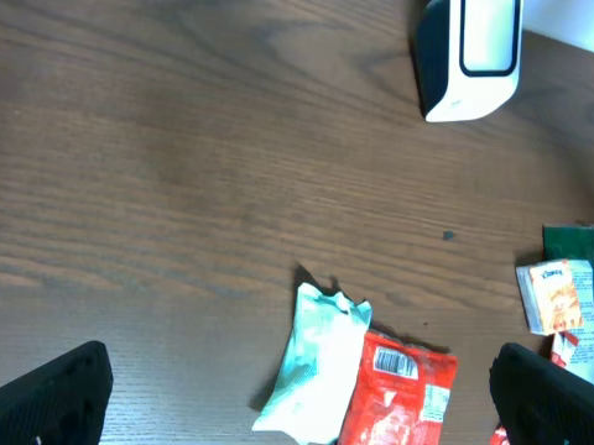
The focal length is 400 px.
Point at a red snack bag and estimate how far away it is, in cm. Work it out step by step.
Position in the image: (406, 375)
Edge pixels: (355, 387), (444, 410)
Apparent size = √((444 - 355)² + (410 - 387)²) = 92 px
Actual size ≈ 8.8 cm
Depth = focal length · actual size / apparent size = 400 · 8.8 / 92 = 38.3 cm
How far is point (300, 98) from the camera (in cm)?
39.9
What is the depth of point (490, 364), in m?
0.429
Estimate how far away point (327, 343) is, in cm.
34.3
